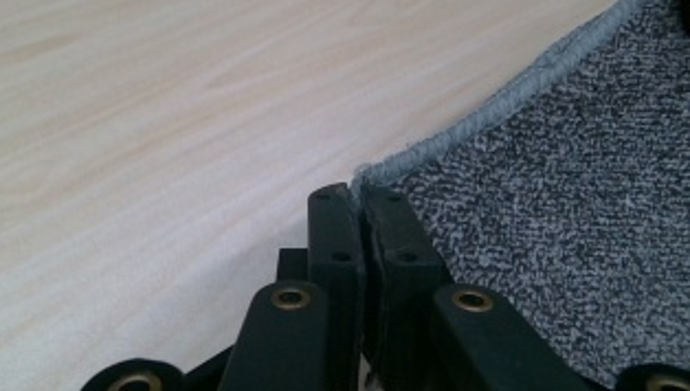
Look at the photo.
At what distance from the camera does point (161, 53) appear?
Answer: 19.9 centimetres.
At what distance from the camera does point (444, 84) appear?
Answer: 20.7 centimetres.
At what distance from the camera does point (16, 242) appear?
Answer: 14.9 centimetres.
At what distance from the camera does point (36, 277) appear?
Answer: 14.4 centimetres.
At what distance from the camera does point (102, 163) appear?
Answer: 16.8 centimetres.
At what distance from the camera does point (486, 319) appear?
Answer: 7.0 centimetres.
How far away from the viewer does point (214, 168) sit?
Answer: 17.3 centimetres.
